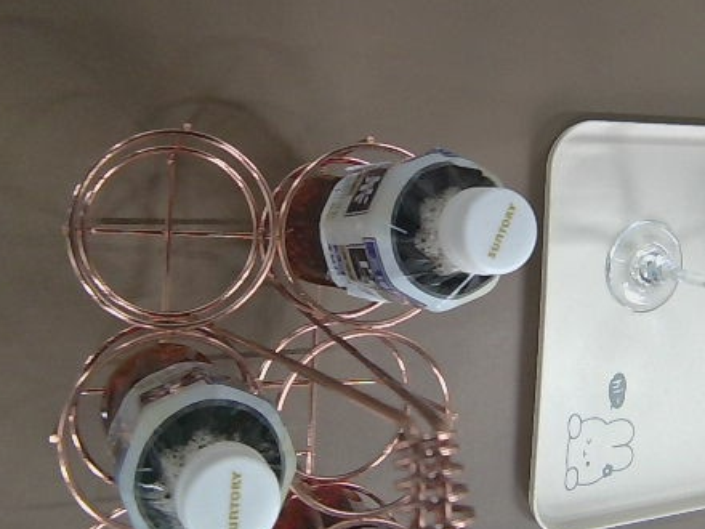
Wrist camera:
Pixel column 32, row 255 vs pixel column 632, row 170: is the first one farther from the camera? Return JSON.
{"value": false}
